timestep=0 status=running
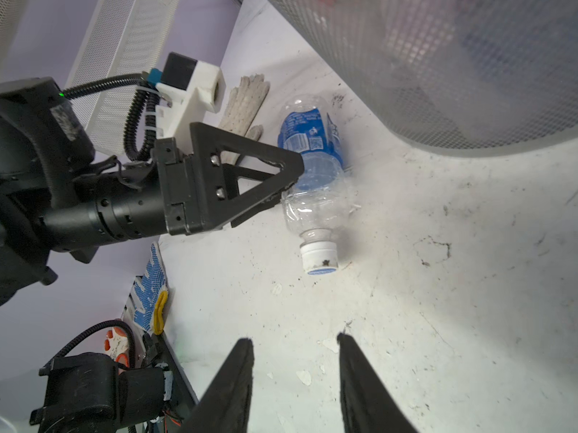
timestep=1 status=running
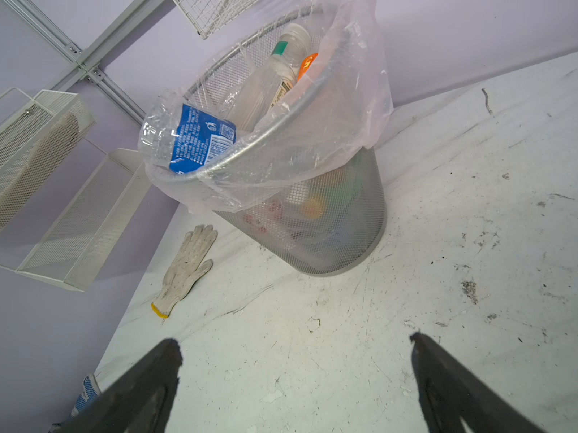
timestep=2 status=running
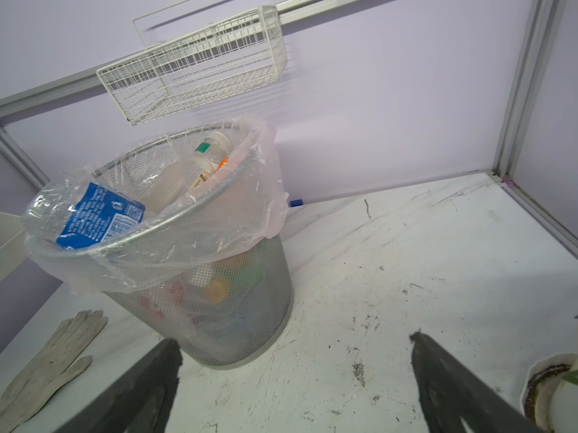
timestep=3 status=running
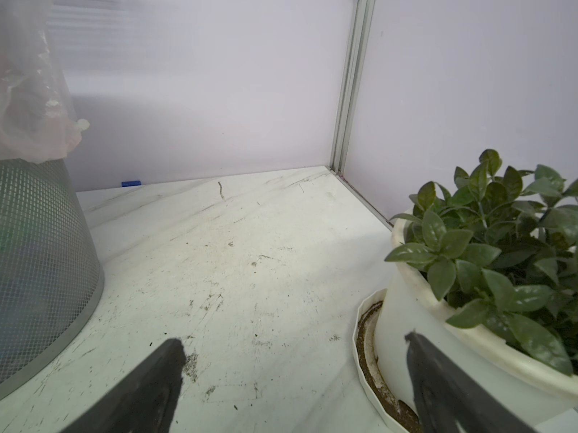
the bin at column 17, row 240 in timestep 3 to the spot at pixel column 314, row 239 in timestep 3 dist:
13.3 inches.
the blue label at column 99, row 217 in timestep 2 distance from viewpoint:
9.8 inches.
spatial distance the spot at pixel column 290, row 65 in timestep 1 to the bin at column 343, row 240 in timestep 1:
8.7 inches.
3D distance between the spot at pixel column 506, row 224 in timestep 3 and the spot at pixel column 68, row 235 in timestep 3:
14.6 inches.
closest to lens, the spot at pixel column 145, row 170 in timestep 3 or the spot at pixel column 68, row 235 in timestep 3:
The spot at pixel column 68, row 235 in timestep 3.
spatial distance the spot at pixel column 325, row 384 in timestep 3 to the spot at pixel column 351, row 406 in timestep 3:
1.1 inches.
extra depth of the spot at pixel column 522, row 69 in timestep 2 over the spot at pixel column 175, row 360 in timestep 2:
14.1 inches.
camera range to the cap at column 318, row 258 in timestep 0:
8.1 inches.
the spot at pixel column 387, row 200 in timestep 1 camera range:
16.6 inches.
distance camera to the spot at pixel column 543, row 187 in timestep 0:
5.8 inches.
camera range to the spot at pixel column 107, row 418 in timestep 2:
2.5 inches.
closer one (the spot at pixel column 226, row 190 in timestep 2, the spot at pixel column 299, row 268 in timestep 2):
The spot at pixel column 226, row 190 in timestep 2.
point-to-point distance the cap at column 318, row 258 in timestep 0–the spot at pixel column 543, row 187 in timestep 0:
6.1 inches.
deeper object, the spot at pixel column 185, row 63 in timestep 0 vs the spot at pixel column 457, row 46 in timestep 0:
The spot at pixel column 185, row 63 in timestep 0.
